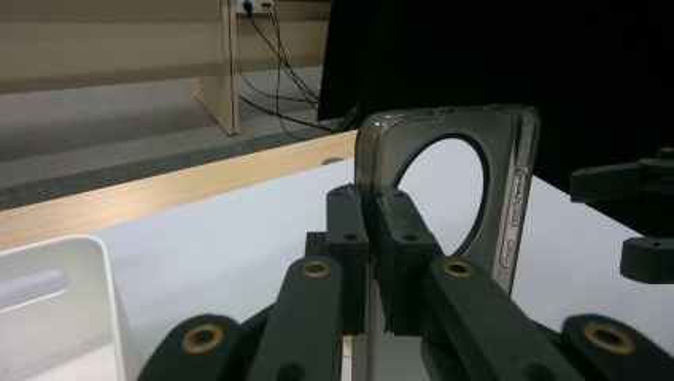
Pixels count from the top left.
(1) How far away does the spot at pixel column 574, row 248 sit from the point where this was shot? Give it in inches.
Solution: approx. 16.2 in
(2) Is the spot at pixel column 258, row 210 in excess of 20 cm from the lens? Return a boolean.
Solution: true
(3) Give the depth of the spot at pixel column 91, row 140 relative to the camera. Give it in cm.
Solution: approx. 165.7 cm
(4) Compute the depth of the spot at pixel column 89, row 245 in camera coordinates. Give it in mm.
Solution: approx. 212 mm
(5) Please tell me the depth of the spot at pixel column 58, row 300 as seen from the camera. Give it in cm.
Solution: approx. 22.4 cm
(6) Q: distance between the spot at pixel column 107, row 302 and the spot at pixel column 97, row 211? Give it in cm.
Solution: approx. 19.3 cm
